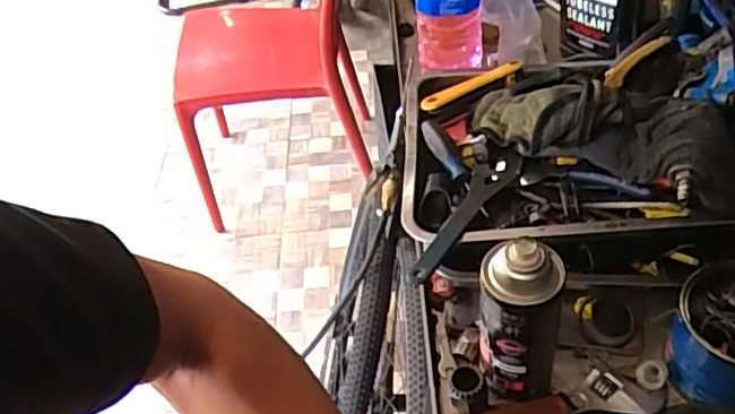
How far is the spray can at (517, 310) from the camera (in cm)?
56.8
